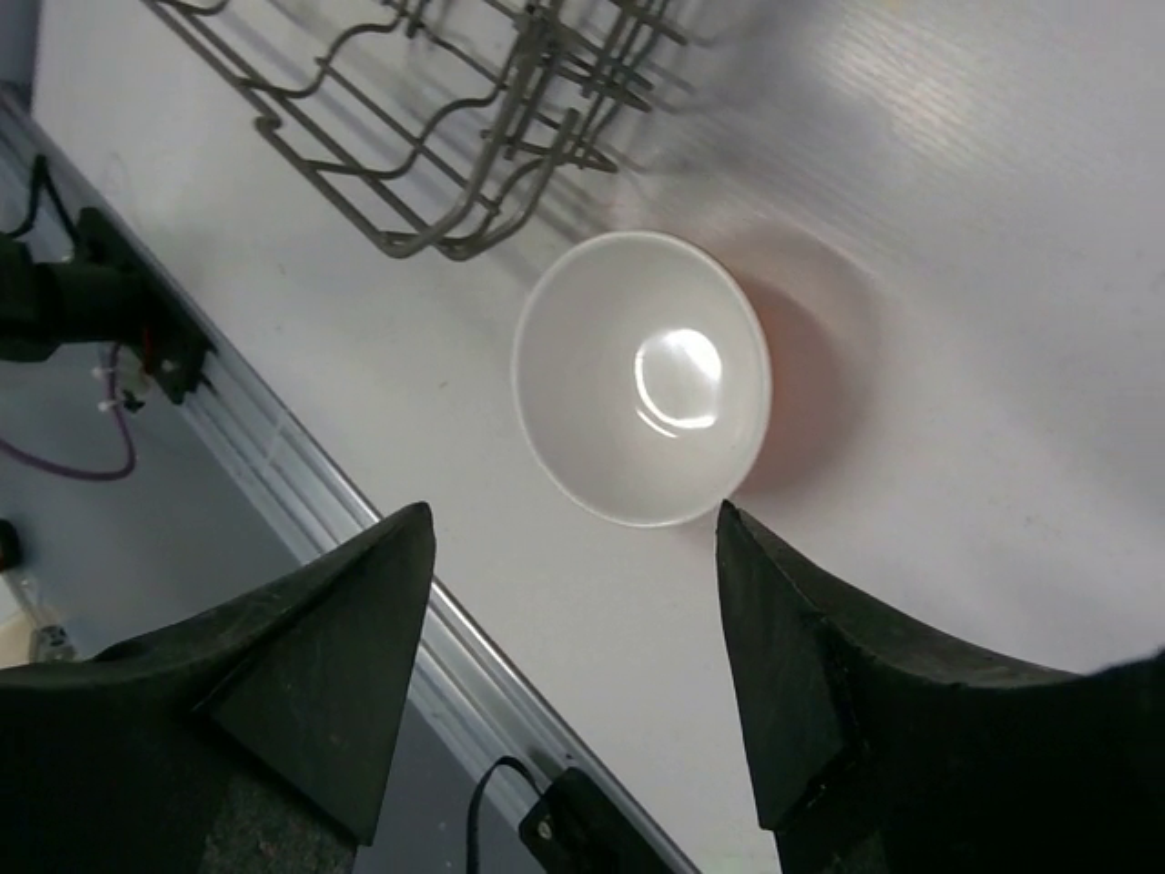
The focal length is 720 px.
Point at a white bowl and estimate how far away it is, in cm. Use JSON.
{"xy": [641, 376], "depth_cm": 34.2}
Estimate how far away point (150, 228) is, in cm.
57.4
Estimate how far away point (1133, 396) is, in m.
0.24
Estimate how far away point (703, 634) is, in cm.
34.7
